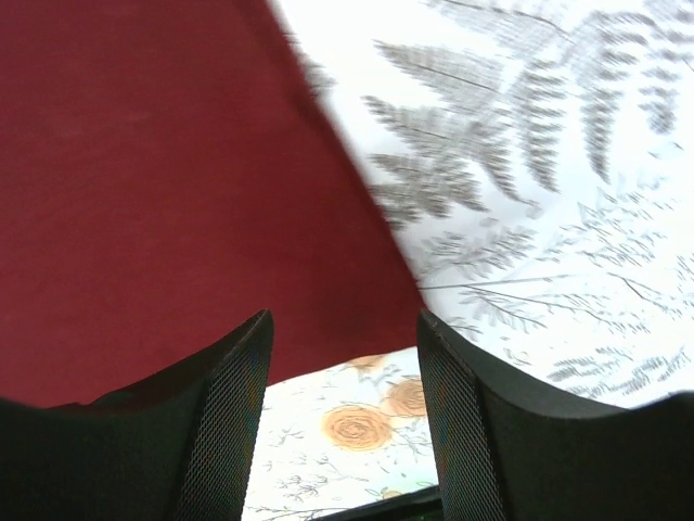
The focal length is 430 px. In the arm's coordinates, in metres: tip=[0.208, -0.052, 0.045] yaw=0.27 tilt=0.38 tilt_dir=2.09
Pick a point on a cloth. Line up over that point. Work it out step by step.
Cloth: at (141, 163)
Spot straight below the gripper: (352, 269)
Error right in the picture ~ -0.081 m
Error up in the picture ~ 0.044 m
Picture right, in the arm's axes = (cos(yaw), sin(yaw)) = (cos(0.27), sin(0.27)) = (0.964, 0.267)
Picture up, in the arm's axes = (-sin(yaw), cos(yaw)) = (-0.267, 0.964)
Move = error right * picture right + error up * picture up = -0.081 * (0.964, 0.267) + 0.044 * (-0.267, 0.964) = (-0.090, 0.021) m
Goal = tip + move = (0.208, -0.052) + (-0.090, 0.021) = (0.118, -0.031) m
Distance to move = sqrt((-0.090)**2 + 0.021**2) = 0.092 m
Already lined up (within 0.02 m)? 0.092 >= 0.02, so no
